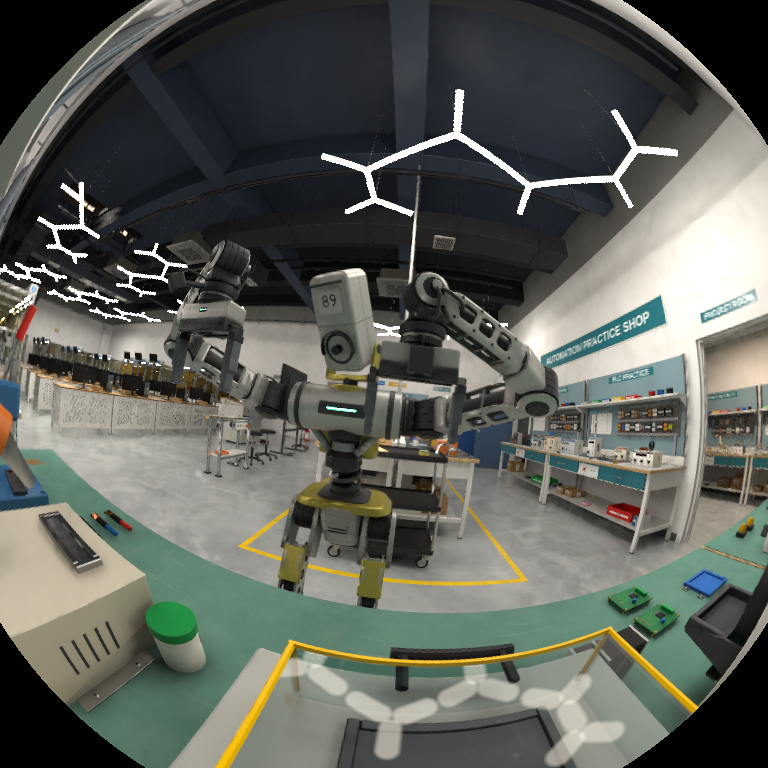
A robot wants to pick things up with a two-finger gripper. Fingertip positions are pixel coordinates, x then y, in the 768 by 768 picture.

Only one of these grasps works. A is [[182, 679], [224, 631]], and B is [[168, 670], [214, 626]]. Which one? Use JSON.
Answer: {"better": "B", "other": "slips"}

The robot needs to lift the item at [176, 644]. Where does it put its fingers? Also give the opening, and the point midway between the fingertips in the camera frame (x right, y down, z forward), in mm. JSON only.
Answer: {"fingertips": [[150, 657], [198, 618]], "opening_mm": 87, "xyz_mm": [-212, 257, 129]}

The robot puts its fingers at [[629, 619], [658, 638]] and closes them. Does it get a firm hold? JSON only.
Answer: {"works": true}

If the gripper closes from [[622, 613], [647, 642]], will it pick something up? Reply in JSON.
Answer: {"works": false, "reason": "slips"}

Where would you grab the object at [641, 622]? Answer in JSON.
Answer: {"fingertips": [[642, 610], [671, 629]]}

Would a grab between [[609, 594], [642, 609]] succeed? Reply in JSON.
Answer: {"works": true}

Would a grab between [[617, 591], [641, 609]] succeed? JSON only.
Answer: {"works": true}

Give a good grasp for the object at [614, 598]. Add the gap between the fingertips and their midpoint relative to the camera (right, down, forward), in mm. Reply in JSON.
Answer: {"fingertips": [[613, 591], [645, 610]], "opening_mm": 87, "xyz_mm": [425, 376, 220]}

